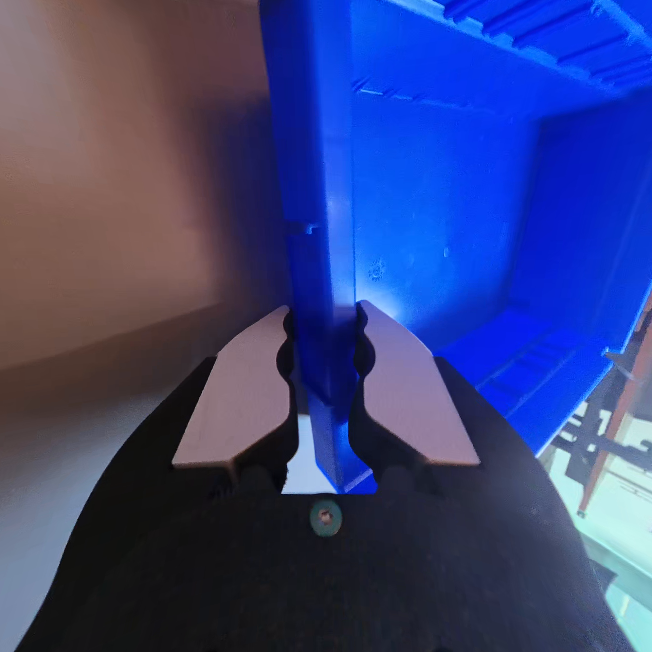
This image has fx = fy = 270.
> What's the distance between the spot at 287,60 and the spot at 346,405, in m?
0.126
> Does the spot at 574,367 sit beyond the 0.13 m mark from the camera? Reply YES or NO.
YES.
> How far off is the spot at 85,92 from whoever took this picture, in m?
0.091
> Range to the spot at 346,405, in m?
0.127
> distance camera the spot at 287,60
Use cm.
8.2
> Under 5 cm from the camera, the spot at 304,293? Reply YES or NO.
NO.
